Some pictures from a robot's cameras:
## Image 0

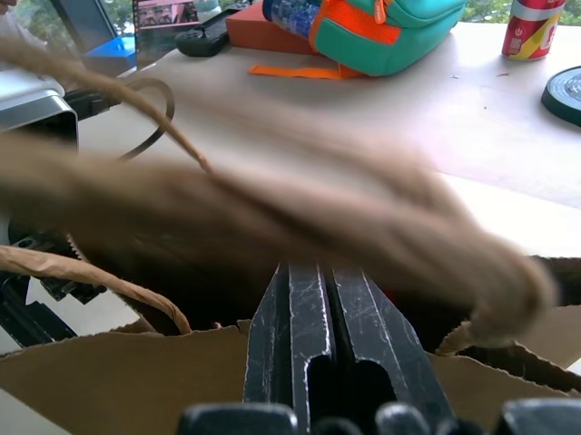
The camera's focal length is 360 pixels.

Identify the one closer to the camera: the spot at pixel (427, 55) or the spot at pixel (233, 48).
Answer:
the spot at pixel (427, 55)
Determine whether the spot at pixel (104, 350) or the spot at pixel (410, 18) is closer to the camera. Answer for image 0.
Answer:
the spot at pixel (104, 350)
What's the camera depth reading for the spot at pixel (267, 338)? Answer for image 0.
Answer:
0.063 metres
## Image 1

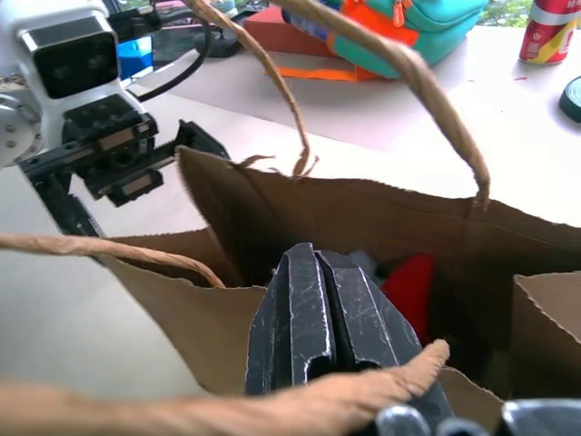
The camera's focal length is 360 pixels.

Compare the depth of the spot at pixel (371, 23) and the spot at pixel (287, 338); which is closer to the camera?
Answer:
the spot at pixel (287, 338)
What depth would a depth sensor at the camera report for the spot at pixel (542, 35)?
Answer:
0.413 metres
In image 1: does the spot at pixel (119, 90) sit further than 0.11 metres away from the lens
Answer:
yes
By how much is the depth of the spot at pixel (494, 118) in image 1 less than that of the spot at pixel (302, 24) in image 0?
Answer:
0.071 metres
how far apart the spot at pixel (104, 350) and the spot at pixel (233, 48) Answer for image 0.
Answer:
0.643 metres
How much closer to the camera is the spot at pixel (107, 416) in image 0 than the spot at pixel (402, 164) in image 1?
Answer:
0.227 metres
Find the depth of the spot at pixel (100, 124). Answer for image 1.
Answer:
0.193 metres
